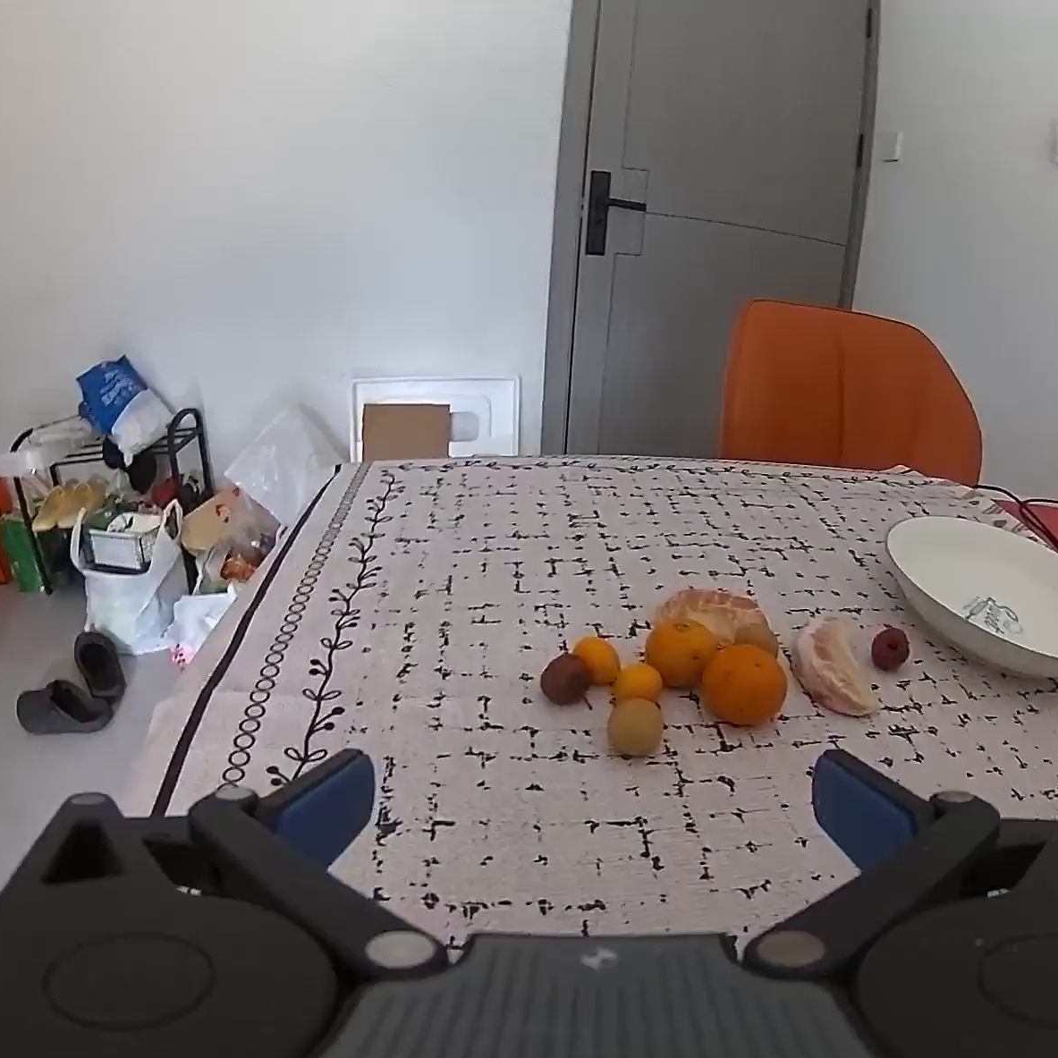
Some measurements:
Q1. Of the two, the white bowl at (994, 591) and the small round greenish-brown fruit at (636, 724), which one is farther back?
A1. white bowl

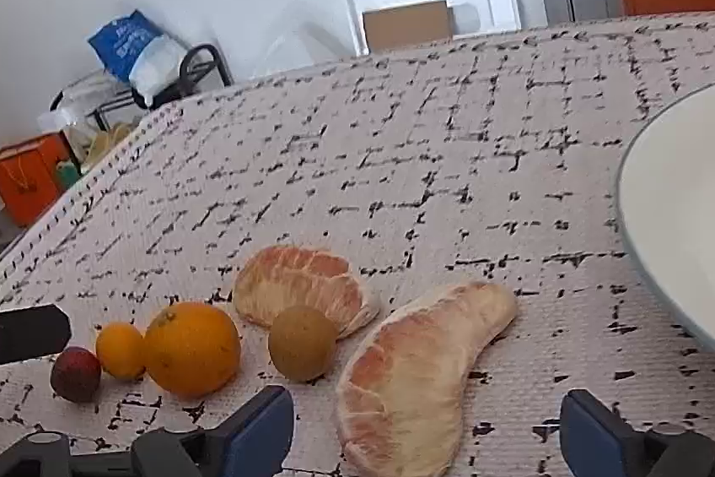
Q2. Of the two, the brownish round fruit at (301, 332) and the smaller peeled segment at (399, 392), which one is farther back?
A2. brownish round fruit

